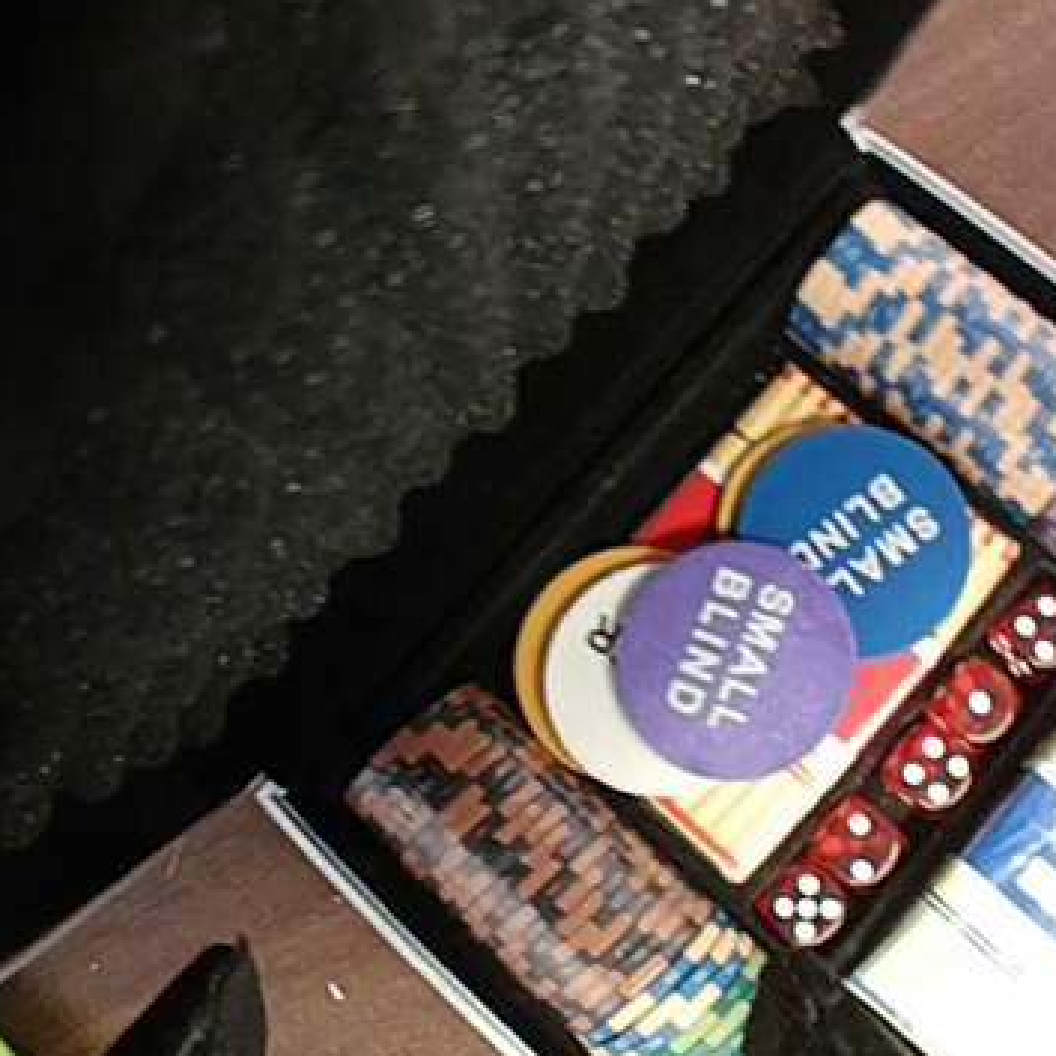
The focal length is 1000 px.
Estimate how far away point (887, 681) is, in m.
0.19
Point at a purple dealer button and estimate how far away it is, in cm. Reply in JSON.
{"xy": [738, 657], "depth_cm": 18.7}
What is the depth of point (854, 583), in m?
0.19
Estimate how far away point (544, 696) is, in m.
0.20
